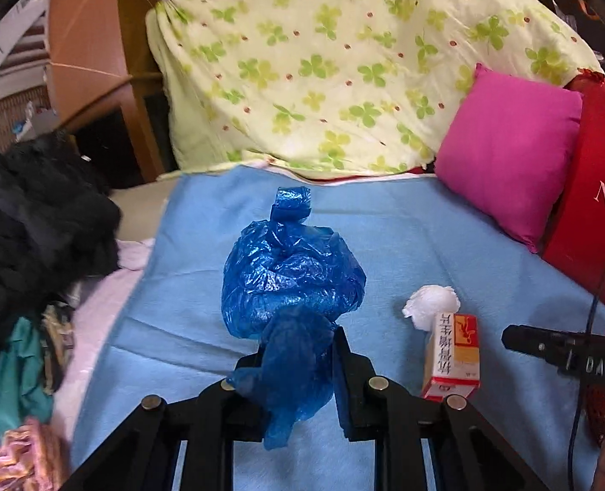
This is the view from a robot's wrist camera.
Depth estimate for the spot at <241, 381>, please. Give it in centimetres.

7.2 cm.

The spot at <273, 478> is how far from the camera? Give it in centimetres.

15.9 cm.

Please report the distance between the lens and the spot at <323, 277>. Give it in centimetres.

10.4 cm.

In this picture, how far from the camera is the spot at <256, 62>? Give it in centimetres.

69.9 cm.

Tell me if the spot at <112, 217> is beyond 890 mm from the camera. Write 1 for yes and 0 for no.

0

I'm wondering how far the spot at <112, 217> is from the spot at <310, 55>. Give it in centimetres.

76.4 cm.

